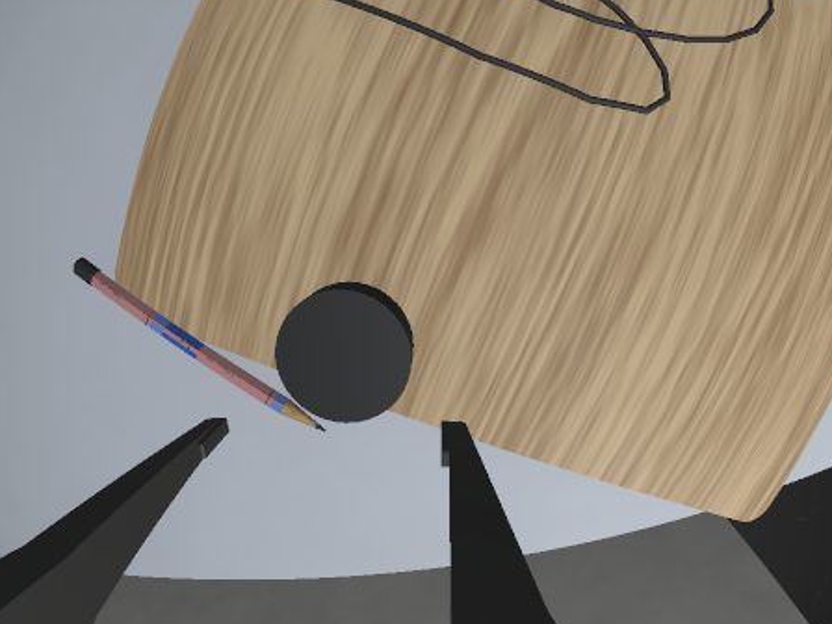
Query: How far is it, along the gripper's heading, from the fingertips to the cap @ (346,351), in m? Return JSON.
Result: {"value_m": 0.047}
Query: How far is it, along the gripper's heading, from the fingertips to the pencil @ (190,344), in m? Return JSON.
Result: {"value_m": 0.058}
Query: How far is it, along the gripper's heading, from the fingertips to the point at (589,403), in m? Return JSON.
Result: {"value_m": 0.067}
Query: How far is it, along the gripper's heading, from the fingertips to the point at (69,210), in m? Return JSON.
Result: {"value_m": 0.064}
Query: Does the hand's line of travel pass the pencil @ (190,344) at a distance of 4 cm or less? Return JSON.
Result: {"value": false}
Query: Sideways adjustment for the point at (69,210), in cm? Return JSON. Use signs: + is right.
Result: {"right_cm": -14.0}
